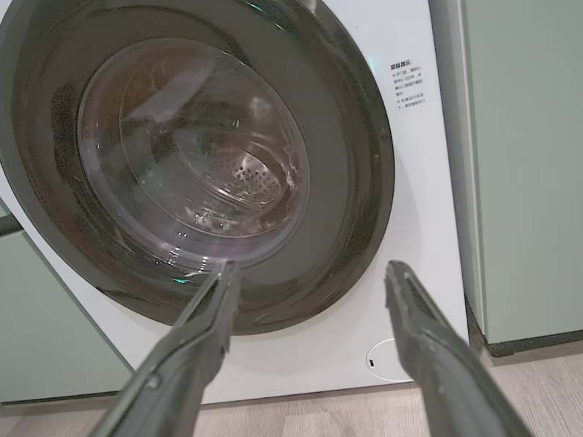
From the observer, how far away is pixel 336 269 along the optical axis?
0.472 m

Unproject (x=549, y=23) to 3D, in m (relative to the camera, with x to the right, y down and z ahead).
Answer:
(0.266, -0.202, 0.349)

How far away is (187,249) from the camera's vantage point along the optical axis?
54.9 centimetres

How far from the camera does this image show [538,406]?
536mm

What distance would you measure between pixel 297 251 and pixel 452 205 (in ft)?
0.678

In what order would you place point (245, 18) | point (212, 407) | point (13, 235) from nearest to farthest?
1. point (245, 18)
2. point (13, 235)
3. point (212, 407)

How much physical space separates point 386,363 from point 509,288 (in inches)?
8.88

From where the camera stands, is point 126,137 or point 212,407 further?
point 212,407

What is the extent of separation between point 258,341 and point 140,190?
0.301m

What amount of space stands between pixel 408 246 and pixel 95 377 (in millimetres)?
673

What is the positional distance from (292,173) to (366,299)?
217mm

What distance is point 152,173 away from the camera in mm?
508

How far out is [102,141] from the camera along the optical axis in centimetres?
47.5

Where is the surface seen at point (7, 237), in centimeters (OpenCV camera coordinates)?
(-44.2, 2.9, 57.4)

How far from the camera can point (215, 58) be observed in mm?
404

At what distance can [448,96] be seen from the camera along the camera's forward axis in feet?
1.321

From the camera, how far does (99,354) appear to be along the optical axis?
69.8 cm

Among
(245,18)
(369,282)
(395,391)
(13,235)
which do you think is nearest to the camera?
(245,18)

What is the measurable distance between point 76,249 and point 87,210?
0.061m

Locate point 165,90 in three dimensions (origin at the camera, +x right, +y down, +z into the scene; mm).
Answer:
(-152, -155, 443)

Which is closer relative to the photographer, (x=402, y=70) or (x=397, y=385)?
(x=402, y=70)

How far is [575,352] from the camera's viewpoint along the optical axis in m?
0.586

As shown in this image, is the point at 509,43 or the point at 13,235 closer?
the point at 509,43
